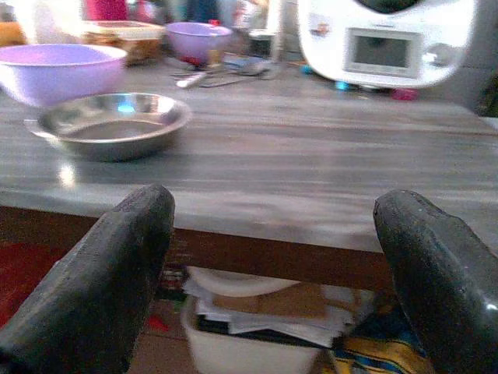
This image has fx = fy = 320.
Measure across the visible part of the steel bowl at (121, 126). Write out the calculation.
Real size ≈ 12.7 cm
Endpoints: (31, 131), (184, 124)
Size in the image = √((184 − 31)² + (131 − 124)²) = 153 px
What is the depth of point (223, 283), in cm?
70.1
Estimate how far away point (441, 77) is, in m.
0.52
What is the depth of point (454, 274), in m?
0.06
